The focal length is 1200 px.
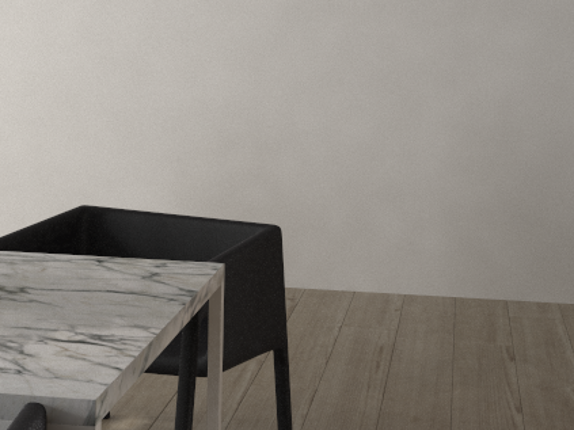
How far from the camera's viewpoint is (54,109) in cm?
480

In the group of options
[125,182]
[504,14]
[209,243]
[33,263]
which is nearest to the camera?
[33,263]

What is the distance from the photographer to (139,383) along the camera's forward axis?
358 centimetres

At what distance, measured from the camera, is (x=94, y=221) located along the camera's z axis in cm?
305

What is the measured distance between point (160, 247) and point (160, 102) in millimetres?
1837

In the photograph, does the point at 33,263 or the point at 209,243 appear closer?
the point at 33,263

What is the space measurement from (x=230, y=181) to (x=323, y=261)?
48 cm

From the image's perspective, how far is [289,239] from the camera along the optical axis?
15.6ft

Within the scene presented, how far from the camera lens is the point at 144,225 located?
9.83 ft

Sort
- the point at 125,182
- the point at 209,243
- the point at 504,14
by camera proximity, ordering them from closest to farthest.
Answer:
the point at 209,243, the point at 504,14, the point at 125,182

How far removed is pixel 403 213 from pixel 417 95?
0.46 meters

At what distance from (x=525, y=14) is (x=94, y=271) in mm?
2592

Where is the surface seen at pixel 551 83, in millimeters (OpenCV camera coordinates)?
(997, -495, 4497)

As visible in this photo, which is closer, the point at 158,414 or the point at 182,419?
the point at 182,419

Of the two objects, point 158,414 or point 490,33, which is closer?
point 158,414

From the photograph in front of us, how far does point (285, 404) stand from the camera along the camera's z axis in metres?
3.02

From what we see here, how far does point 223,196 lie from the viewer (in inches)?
187

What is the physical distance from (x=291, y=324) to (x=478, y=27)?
4.34 feet

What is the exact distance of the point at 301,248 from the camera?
475 centimetres

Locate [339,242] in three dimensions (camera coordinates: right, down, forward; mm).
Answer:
(207, 104, 4721)

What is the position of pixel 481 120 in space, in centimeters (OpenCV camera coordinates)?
(74, -36, 456)

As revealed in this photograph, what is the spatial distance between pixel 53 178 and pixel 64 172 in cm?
5

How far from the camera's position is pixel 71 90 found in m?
4.78
